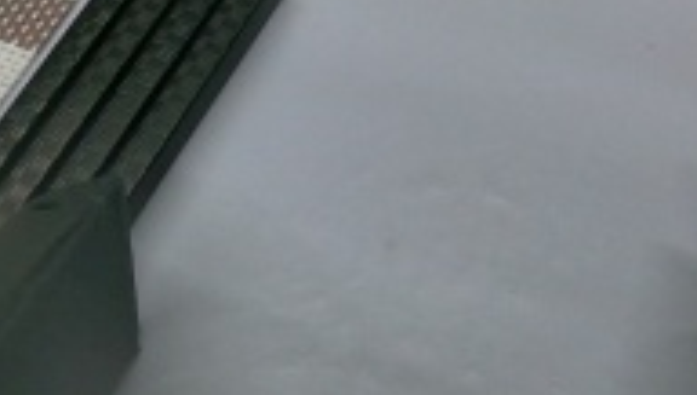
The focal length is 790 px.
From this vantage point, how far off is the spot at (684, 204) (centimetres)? ~11.2 centimetres
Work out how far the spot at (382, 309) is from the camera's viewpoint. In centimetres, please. ~10.5 centimetres
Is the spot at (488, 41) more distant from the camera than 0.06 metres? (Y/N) Y
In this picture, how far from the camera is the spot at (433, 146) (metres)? ~0.116 metres
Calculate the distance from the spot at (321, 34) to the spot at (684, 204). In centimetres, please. ~6.1 centimetres
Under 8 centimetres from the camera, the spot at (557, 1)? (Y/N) N
